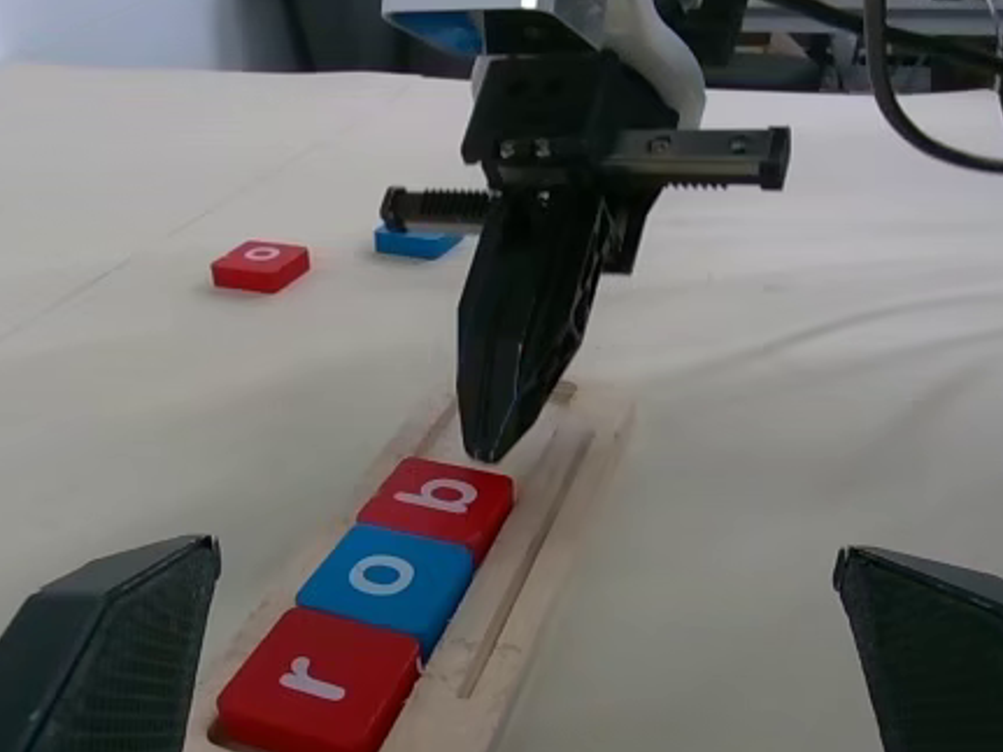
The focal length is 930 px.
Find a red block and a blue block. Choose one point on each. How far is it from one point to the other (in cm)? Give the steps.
Red block: at (317, 697), depth ≈ 17.7 cm
Blue block: at (389, 580), depth ≈ 20.6 cm
Offset across the image ≈ 2.3 cm
Depth offset = 20.6 − 17.7 = 2.9 cm
Distance = √(offset across the image² + depth offset²) = √(2.3² + 2.9²) = 3.7 cm
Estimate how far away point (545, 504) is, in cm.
23.9
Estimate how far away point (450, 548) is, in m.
0.21
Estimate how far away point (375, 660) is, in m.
0.19
